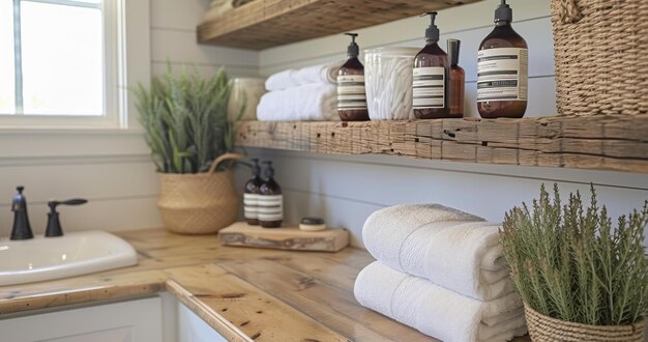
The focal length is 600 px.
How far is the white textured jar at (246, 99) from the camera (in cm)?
193.7
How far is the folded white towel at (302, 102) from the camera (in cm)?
155.3
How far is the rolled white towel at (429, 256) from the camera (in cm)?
102.3
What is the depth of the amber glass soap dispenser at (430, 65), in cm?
113.5
